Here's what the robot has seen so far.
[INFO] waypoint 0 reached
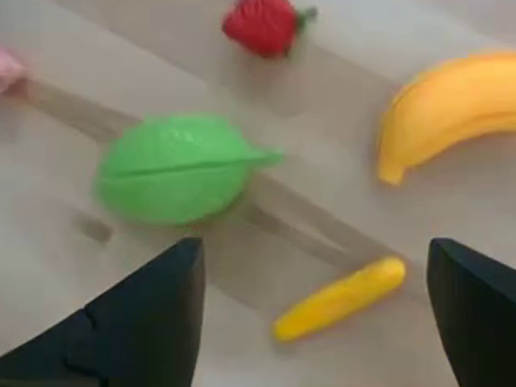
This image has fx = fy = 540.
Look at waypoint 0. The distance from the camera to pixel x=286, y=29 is 25.7 cm.
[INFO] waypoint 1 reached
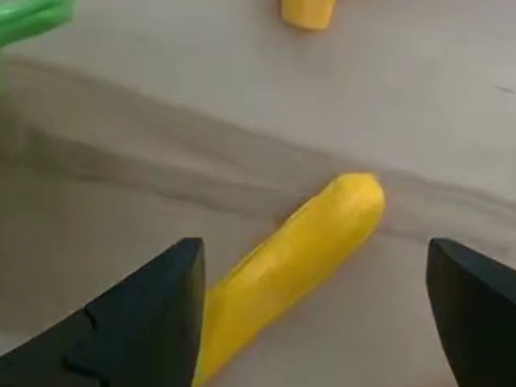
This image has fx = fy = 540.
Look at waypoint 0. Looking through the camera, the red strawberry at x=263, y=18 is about 25.3 cm away.
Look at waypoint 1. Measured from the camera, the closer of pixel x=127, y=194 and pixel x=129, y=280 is pixel x=129, y=280.
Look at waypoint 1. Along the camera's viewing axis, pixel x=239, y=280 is 12.2 cm out.
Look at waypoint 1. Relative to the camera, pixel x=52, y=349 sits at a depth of 6.6 cm.
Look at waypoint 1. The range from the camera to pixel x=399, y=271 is 13.7 cm.
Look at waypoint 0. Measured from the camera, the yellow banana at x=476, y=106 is 23.2 cm away.
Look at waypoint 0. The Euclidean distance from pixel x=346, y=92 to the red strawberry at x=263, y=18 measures 5.5 cm.
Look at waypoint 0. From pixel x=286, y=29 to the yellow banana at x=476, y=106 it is 9.5 cm.
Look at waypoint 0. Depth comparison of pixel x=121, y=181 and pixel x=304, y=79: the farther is pixel x=304, y=79.
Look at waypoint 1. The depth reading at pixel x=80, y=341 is 6.8 cm.
